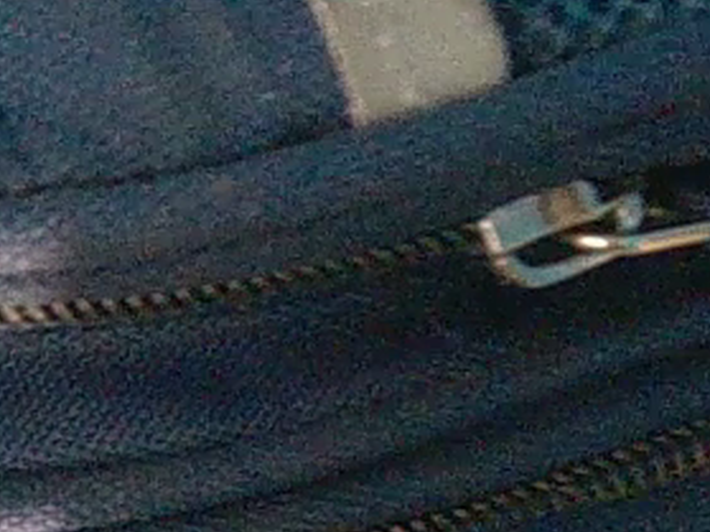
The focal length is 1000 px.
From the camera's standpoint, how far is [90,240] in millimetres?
67

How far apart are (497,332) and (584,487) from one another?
1.8 centimetres

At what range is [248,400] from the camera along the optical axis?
7.7 centimetres

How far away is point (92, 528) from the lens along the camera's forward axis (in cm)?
7.9

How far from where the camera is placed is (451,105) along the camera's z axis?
6.8 cm

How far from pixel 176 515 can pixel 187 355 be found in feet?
0.048

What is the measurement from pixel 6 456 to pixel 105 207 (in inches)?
0.93

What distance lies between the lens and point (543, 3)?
70mm

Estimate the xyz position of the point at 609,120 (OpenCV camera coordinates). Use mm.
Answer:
(17, -9, 69)

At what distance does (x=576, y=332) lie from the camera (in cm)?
7.9

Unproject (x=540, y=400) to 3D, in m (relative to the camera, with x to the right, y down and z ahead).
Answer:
(0.015, 0.011, 0.082)

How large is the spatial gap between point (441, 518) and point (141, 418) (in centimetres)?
2.7

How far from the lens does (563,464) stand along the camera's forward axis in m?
0.085

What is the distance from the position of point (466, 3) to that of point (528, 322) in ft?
0.080

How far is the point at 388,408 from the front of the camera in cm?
7.8

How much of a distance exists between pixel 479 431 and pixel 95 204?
0.037 meters

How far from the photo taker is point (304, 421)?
7.8 centimetres

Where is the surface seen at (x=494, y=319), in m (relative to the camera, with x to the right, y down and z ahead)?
(0.011, 0.004, 0.078)
